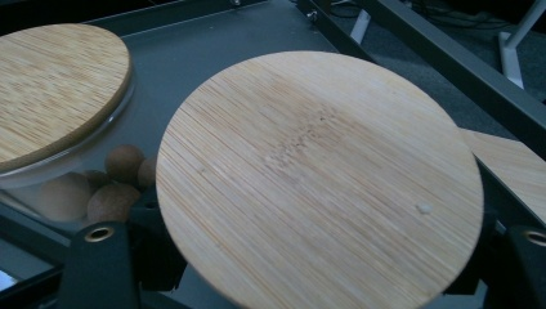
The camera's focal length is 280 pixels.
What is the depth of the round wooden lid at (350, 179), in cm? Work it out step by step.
Physical span ≈ 7.9 cm
Opposite edges: (157, 179), (479, 179)
Span in the image = 479 − 157 = 322 px
Distance = focal length × physical span ÷ span in the image = 280 × 7.9 ÷ 322 = 6.9 cm
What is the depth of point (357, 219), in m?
0.063
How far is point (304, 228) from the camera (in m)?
0.062
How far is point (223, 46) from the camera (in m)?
0.240
